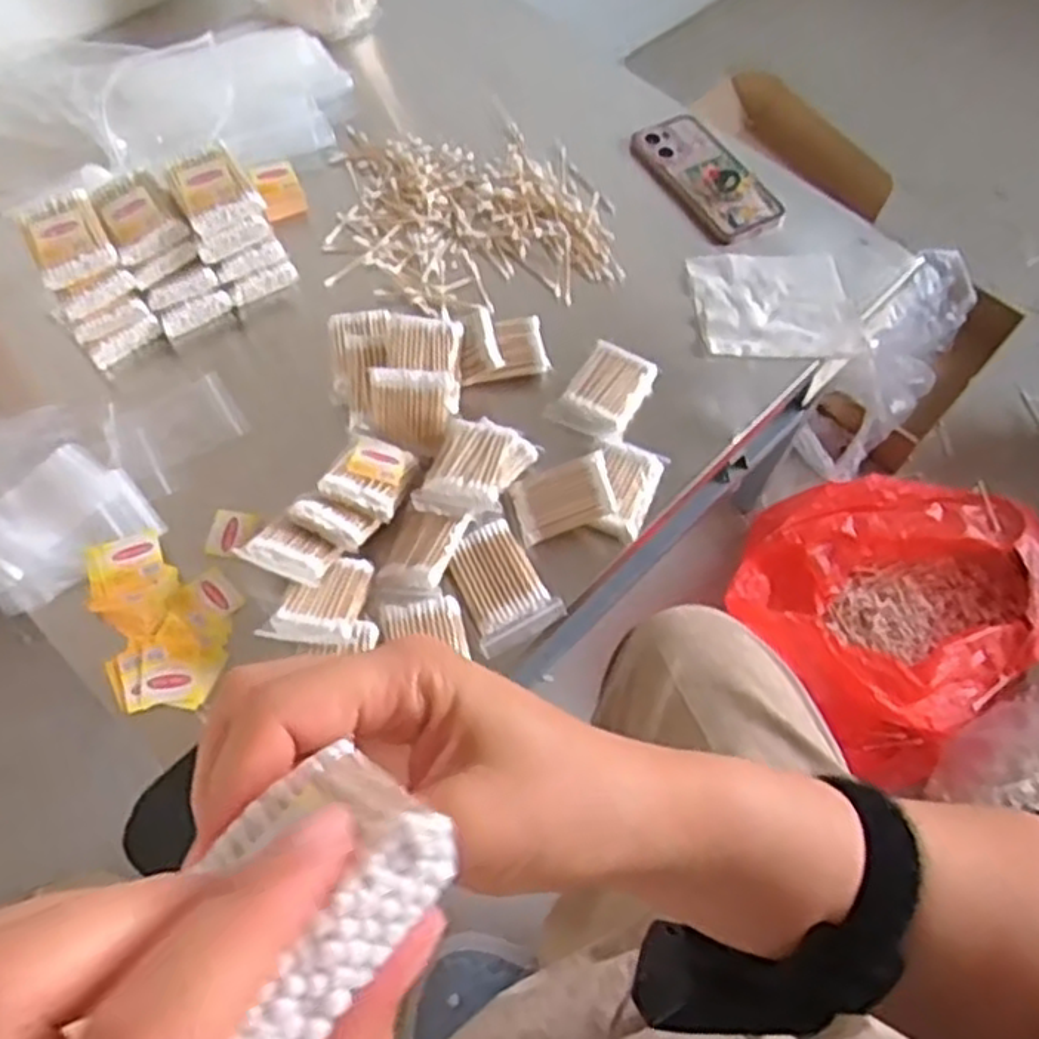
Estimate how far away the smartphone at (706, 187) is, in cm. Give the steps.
Edge pixels: (656, 123), (758, 233)
True span across the view: about 14.6 cm
Span in pixels = sqrt((758 - 656)^2 + (233 - 123)^2) = 150 px
Focal length: about 920 px
Distance from the camera = focal length * true span / span in pixels = 920 * 14.6 / 150 = 89.5 cm
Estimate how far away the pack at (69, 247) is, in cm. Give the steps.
Edge pixels: (48, 198), (86, 281)
True span across the view: about 7.1 cm
Span in pixels = sqrt((86 - 48)^2 + (281 - 198)^2) = 91 px
Distance from the camera = focal length * true span / span in pixels = 920 * 7.1 / 91 = 71.8 cm
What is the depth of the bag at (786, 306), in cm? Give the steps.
Edge pixels: (693, 306), (851, 306)
True span across the view: about 14.2 cm
Span in pixels = 851 - 693 = 158 px
Distance from the camera = focal length * true span / span in pixels = 920 * 14.2 / 158 = 82.7 cm
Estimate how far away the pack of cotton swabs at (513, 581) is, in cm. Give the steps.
Edge pixels: (464, 536), (535, 637)
True span across the view: about 9.1 cm
Span in pixels = sqrt((535 - 464)^2 + (637 - 536)^2) = 123 px
Distance from the camera = focal length * true span / span in pixels = 920 * 9.1 / 123 = 68.1 cm
